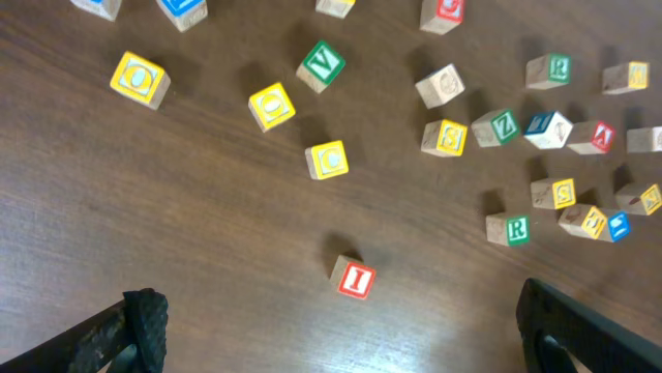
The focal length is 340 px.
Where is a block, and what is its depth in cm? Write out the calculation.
Pixel: (141, 79)
Opposite edges: (132, 98), (150, 62)
Apparent span = sqrt((150 - 132)**2 + (98 - 62)**2) = 40 px
Real span ~ 3.2 cm
Depth = focal length * real span / apparent span = 340 * 3.2 / 40 = 27.2 cm
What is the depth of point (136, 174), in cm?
29.0
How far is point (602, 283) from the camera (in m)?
0.45
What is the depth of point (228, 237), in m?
0.31
